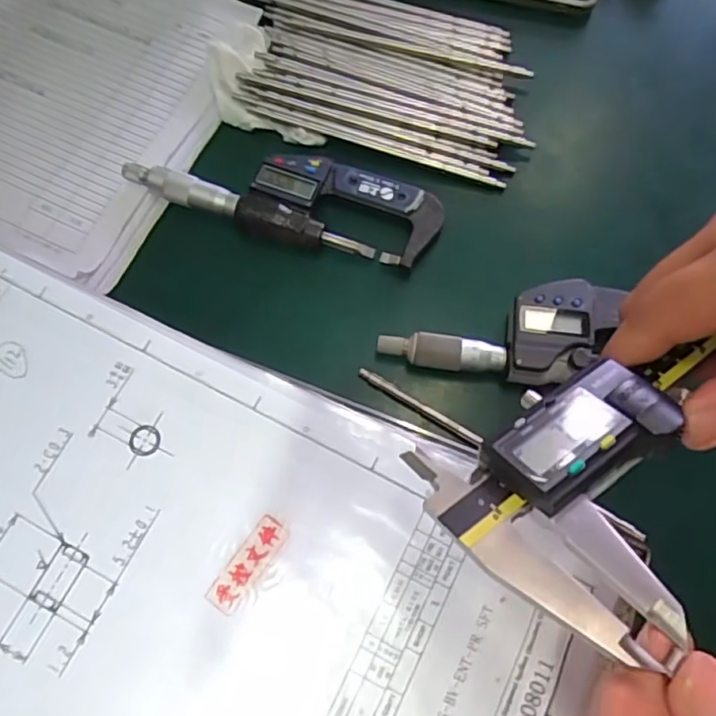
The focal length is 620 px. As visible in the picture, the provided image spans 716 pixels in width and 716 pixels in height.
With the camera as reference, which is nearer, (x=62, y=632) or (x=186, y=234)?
(x=62, y=632)

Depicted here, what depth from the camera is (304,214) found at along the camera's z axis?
34.7cm

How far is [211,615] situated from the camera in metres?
0.215

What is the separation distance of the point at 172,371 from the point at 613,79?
0.329m

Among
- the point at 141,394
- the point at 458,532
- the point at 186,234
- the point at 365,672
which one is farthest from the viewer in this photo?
the point at 186,234

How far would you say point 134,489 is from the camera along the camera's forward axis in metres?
0.227

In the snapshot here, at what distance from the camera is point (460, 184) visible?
370 millimetres

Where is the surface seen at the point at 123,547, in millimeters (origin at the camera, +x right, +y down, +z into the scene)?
(-84, 68, 221)

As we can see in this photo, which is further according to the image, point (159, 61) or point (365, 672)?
point (159, 61)

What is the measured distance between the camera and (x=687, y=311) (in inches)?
7.73

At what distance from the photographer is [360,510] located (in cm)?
22.6

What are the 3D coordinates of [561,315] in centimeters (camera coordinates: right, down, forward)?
(10.7, -2.2, 32.3)

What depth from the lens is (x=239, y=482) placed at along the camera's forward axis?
0.229 metres

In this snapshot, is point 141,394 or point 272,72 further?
point 272,72

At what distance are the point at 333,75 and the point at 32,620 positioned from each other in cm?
32.5

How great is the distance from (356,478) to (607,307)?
0.182 metres

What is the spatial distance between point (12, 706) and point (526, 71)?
409 mm

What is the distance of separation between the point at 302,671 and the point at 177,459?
87mm

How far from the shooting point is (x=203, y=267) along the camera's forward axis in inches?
14.65

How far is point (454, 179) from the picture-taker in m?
0.370

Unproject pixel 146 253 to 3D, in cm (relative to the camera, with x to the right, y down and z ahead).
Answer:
(-12.6, -6.3, 36.7)

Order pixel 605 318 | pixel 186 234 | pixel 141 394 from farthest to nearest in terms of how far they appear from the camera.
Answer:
1. pixel 186 234
2. pixel 605 318
3. pixel 141 394

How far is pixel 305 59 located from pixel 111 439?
26.9 centimetres
